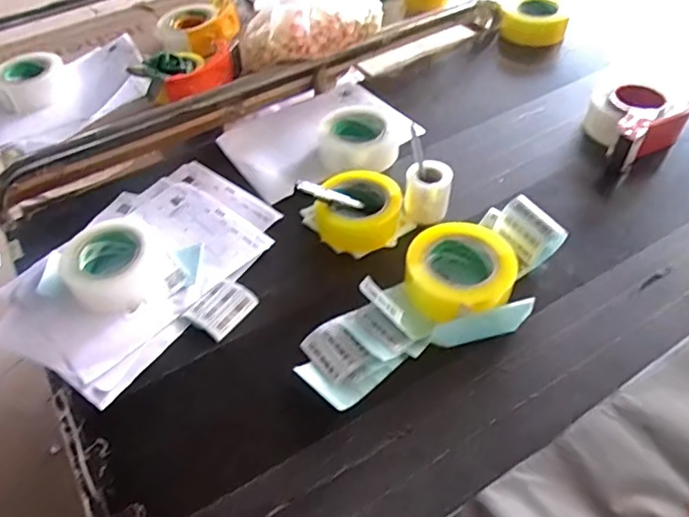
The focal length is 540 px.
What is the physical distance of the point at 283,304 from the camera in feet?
2.20

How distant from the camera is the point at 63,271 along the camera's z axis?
69.3 cm

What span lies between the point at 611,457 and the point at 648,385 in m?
0.10

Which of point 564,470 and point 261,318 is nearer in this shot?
point 564,470

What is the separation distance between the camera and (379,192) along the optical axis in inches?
29.94

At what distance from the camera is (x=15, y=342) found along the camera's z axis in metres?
0.64

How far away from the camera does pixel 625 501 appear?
1.656 ft

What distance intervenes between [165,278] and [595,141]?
2.274 ft

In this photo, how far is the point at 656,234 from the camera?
763 millimetres

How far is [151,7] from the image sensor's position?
121.5 cm

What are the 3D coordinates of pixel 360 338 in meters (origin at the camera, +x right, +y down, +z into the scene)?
(0.017, 0.092, 0.621)

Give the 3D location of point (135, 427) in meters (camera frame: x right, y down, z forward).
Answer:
(-0.226, 0.183, 0.569)

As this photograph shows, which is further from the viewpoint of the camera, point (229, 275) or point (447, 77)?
point (447, 77)

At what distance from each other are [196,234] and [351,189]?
0.23 meters

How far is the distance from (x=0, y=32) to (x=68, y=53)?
180 millimetres

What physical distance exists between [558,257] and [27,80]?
3.038 ft

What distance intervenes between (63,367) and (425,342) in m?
0.43

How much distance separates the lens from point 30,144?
2.748ft

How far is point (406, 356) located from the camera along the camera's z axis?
619 mm

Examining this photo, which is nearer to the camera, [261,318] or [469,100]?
[261,318]

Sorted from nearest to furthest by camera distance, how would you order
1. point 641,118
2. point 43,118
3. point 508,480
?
1. point 508,480
2. point 641,118
3. point 43,118

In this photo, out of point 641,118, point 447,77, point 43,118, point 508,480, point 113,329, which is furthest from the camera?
point 447,77

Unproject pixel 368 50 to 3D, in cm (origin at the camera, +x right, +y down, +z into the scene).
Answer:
(4.2, -38.2, 100.6)
